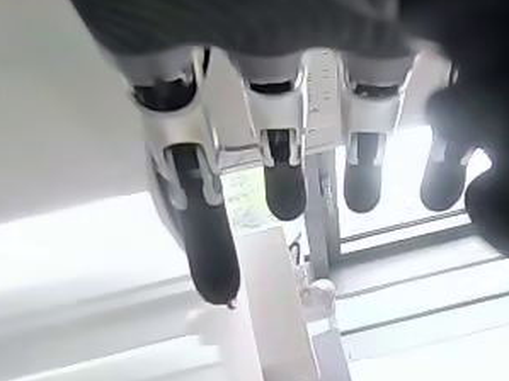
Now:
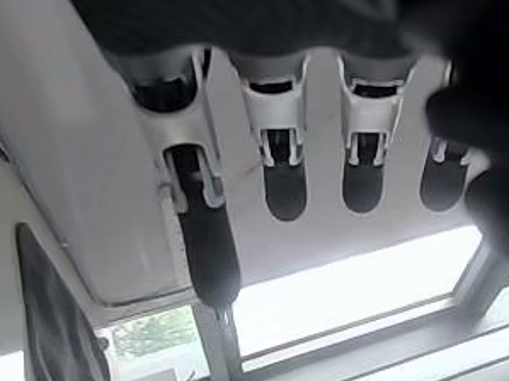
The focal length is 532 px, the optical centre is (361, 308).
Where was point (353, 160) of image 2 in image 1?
on the gripper
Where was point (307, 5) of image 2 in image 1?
on the gripper
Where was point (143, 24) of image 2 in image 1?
on the gripper
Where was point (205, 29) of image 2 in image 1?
on the gripper
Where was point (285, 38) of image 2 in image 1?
on the gripper
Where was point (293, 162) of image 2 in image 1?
on the gripper
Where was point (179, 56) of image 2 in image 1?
on the gripper
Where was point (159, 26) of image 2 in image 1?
on the gripper
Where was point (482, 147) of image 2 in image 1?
on the gripper
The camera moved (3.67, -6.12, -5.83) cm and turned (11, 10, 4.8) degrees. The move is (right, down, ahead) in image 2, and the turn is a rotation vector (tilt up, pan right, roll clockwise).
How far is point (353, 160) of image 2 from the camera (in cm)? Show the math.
Match in image 1: it moves with the camera, so can't triangulate
Estimated depth ≈ 16.0 cm
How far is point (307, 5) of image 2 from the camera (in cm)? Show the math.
Match in image 1: it moves with the camera, so can't triangulate
Estimated depth ≈ 6.7 cm
